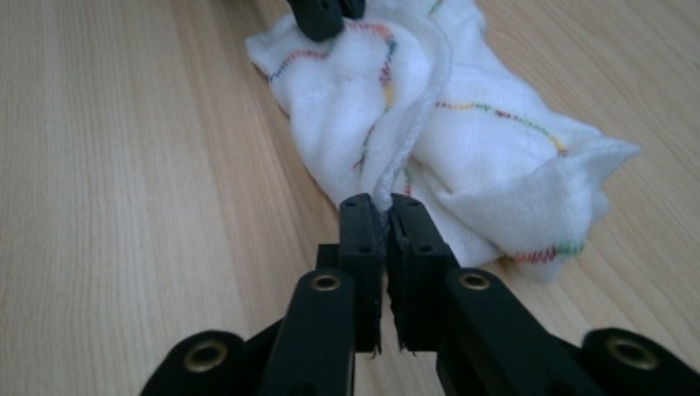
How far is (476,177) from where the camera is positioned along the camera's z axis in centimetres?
13.5

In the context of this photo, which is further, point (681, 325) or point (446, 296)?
point (681, 325)

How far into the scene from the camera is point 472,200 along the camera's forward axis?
13.3cm

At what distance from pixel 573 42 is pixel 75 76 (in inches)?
11.81

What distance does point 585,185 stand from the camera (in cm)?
11.0

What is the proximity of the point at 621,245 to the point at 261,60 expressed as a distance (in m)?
0.201

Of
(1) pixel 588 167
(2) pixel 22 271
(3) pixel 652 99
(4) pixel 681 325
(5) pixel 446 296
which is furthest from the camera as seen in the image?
(3) pixel 652 99

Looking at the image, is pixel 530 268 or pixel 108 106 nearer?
pixel 530 268

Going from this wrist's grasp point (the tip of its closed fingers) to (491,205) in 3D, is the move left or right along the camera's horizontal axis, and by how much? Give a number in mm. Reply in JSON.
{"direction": "right", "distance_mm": 44}

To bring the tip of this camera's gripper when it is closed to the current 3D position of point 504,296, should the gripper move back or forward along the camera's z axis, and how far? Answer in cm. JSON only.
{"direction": "back", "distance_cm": 4.8}

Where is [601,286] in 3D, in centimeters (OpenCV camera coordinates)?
(11.4, 4.0, 16.1)

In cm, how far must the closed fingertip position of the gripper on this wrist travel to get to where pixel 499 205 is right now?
5.2

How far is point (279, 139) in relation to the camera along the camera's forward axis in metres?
0.170

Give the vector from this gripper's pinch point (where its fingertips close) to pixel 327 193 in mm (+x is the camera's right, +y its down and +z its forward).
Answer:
(-18, -8, 43)

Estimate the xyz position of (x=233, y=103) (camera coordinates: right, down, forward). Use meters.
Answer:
(-0.057, -0.047, 0.176)

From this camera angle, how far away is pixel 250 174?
15.9cm

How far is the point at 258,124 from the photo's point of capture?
17.3 centimetres

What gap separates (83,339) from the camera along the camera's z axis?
0.121 m

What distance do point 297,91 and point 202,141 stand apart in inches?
1.94

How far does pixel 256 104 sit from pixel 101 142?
0.229 ft

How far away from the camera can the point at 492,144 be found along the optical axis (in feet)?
0.459

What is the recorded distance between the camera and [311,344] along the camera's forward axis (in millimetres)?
54

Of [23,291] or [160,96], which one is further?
[160,96]

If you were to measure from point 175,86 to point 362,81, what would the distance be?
97 mm

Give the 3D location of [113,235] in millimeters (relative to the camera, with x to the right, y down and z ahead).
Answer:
(-91, 14, 138)

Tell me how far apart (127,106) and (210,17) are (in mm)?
73

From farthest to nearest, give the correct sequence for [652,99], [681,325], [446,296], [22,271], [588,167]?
1. [652,99]
2. [681,325]
3. [22,271]
4. [588,167]
5. [446,296]
